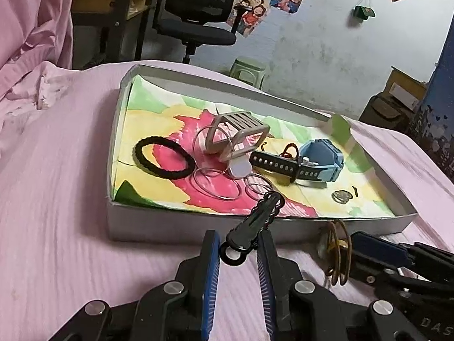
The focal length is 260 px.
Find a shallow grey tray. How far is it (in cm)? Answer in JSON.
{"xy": [141, 231], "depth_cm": 14.2}
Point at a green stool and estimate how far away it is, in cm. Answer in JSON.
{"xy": [248, 70], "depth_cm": 180.0}
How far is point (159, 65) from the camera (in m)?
0.48
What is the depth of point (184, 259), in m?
0.15
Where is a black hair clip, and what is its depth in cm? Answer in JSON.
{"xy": [252, 225], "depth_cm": 12.2}
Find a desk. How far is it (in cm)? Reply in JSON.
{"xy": [107, 2], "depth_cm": 64.4}
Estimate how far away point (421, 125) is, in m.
1.19
